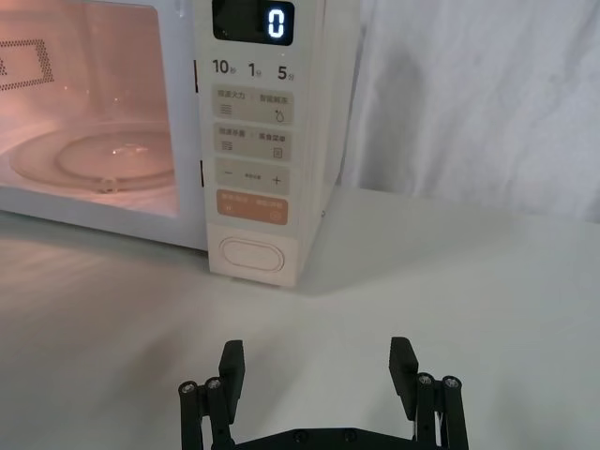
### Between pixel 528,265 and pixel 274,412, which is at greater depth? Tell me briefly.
I think pixel 528,265.

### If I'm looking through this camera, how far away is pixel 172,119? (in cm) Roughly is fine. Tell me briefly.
Roughly 27 cm.

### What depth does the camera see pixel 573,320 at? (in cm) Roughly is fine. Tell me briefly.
34 cm from the camera.

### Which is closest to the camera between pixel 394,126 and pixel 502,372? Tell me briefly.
Should be pixel 502,372.

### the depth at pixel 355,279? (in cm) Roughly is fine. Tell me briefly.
That's 37 cm.

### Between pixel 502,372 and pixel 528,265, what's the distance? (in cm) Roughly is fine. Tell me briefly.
18 cm

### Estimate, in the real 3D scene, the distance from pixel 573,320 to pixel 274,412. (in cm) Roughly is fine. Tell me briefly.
I'd say 29 cm.

